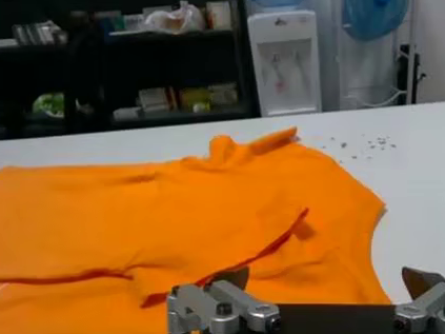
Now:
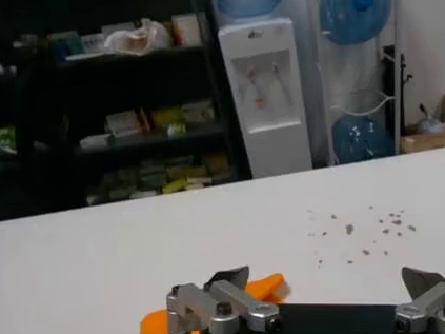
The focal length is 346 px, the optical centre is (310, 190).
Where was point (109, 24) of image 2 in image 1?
[150, 6]
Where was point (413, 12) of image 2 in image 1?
[432, 15]
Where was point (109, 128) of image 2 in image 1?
[140, 102]
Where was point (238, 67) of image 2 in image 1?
[263, 52]
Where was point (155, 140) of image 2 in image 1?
[181, 115]
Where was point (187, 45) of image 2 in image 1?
[218, 29]
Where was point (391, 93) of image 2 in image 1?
[404, 88]
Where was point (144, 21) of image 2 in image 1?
[182, 3]
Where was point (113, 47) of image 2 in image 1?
[152, 25]
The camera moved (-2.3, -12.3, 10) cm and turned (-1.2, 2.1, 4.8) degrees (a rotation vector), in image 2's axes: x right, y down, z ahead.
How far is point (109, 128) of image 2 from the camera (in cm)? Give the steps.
Match in image 1: (140, 102)
Lens distortion: small
Corrected for the turn = (140, 102) rotated by (1.2, -2.1, -4.8) degrees = (116, 108)
Parallax in y = 108 - 128 = -20 px
Pixels from centre = 108 - 190 = -82 px
Depth = (focal length * move down - pixels from centre * move ahead) / parallax = (346 * (-12.3) - (-82) * 10) / (-20) = (-4255.8 - (-820)) / (-20) = -3435.8 / (-20) = 171.8 cm
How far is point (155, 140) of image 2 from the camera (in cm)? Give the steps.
Match in image 1: (181, 115)
Lens distortion: small
Corrected for the turn = (181, 115) rotated by (1.2, -2.1, -4.8) degrees = (159, 118)
Parallax in y = 118 - 140 = -22 px
Pixels from centre = 118 - 190 = -72 px
Depth = (focal length * move down - pixels from centre * move ahead) / parallax = (346 * (-12.3) - (-72) * 10) / (-22) = (-4255.8 - (-720)) / (-22) = -3535.8 / (-22) = 160.7 cm
